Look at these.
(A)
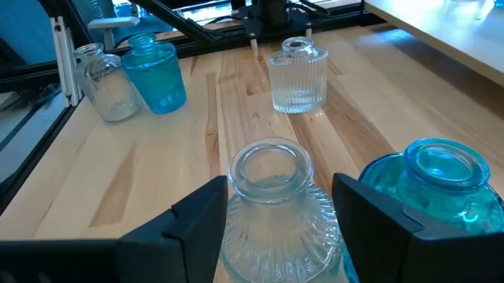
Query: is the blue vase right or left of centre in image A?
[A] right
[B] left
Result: [B]
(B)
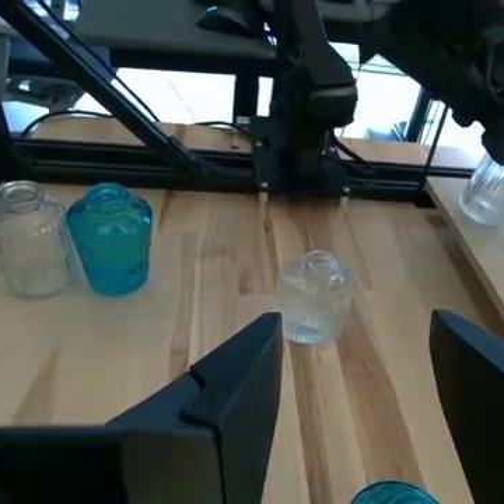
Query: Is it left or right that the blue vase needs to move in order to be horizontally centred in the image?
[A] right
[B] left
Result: [A]
